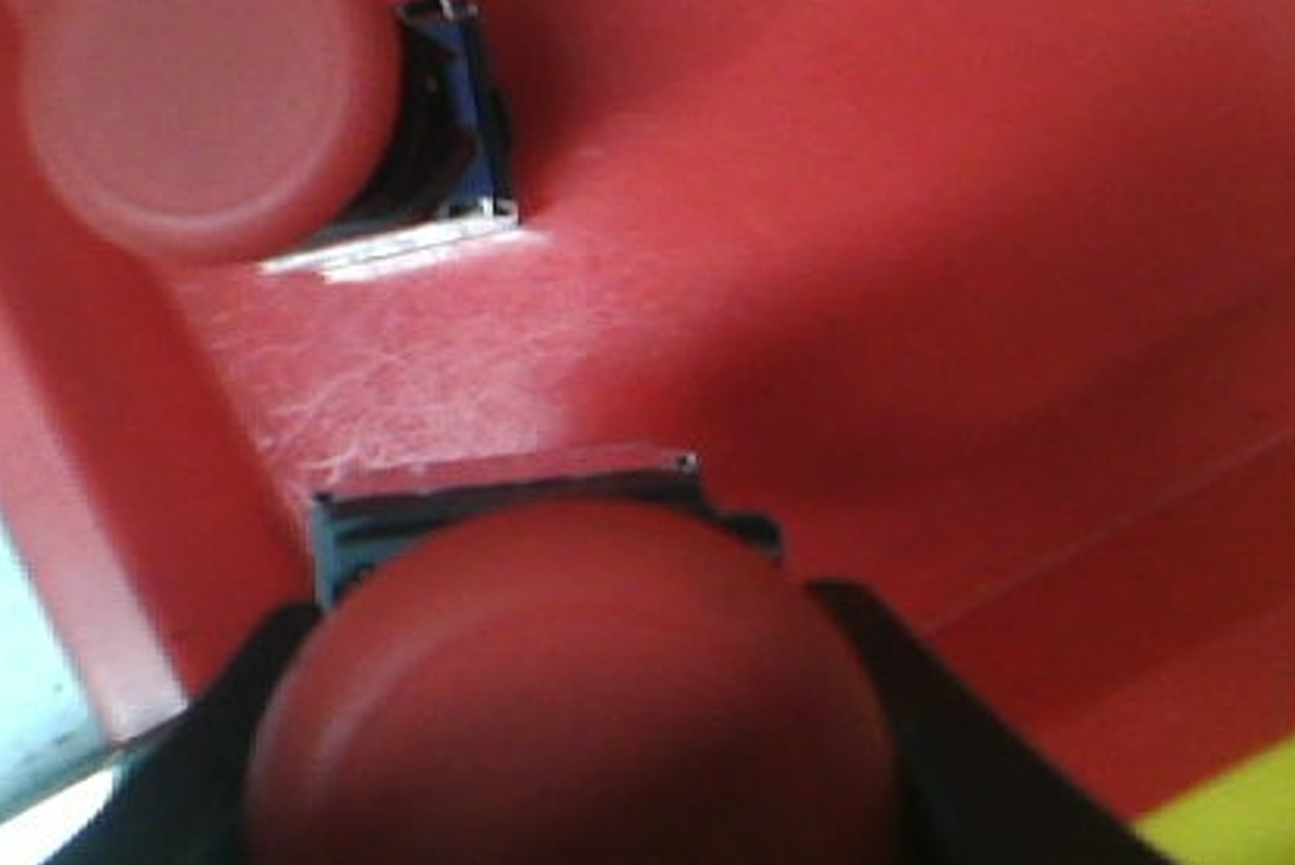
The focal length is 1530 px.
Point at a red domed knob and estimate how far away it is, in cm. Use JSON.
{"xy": [572, 776], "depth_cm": 7.9}
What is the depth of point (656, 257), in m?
0.228
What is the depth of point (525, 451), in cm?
22.6
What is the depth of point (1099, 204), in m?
0.216
